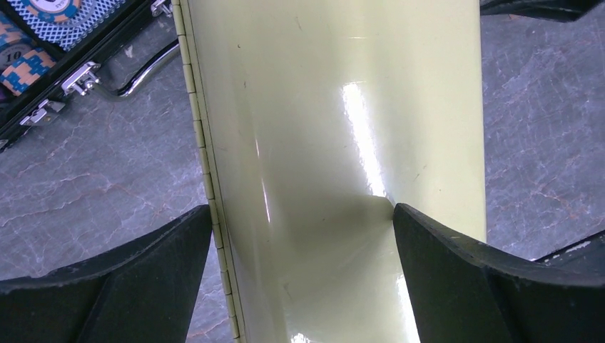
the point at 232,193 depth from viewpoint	13.9 cm
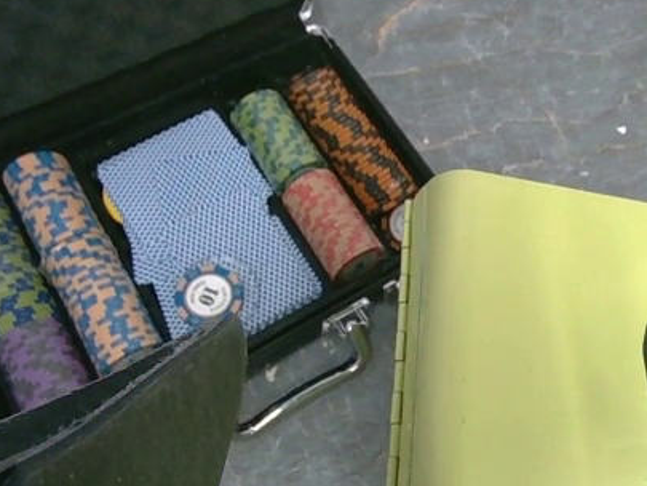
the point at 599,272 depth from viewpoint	26.7 cm
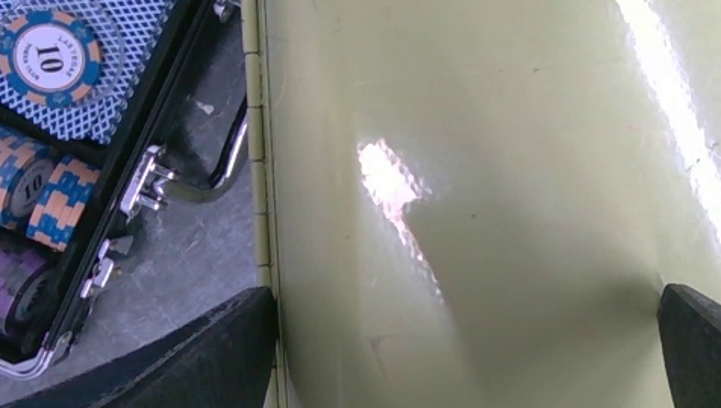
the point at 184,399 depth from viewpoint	10.5 cm
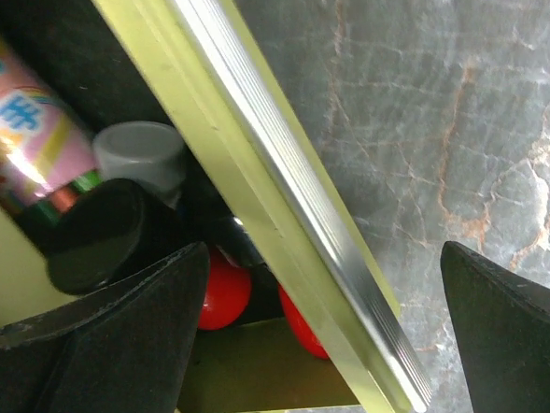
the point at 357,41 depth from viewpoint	14.5 cm
